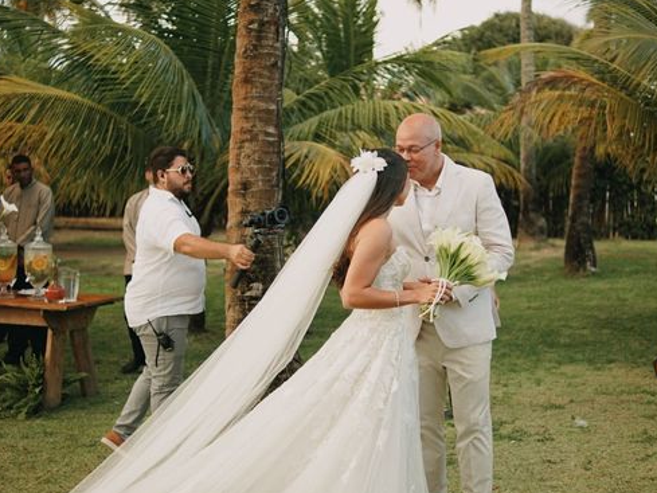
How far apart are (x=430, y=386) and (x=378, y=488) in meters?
1.01

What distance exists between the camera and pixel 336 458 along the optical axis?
155 inches

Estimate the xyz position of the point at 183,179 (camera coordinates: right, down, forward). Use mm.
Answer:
(-912, -423, 5642)

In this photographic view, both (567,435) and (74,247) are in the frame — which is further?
(74,247)

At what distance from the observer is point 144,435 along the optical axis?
14.1 ft

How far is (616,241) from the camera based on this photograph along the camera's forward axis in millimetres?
23796

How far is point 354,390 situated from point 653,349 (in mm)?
6947

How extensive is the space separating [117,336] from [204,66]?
3.57 m

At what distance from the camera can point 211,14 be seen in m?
11.0

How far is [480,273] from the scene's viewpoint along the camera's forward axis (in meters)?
4.37

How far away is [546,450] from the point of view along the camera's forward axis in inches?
249

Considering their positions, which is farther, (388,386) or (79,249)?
(79,249)

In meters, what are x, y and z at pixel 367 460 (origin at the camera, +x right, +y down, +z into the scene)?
(0.17, 0.94, 3.96)

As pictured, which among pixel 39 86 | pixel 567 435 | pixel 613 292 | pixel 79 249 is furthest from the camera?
pixel 79 249

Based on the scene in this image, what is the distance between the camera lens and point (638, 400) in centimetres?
777

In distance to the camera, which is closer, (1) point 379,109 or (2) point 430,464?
(2) point 430,464

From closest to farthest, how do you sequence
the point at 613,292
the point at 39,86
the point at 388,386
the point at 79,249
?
the point at 388,386
the point at 39,86
the point at 613,292
the point at 79,249

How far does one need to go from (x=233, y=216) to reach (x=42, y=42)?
5656mm

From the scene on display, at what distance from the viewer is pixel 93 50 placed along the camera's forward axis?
33.4ft

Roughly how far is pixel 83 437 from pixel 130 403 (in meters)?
1.20

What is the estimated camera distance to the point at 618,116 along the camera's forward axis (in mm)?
10718

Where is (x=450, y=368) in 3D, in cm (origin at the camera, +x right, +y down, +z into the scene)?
(64, 64, 465)

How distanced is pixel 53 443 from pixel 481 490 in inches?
140
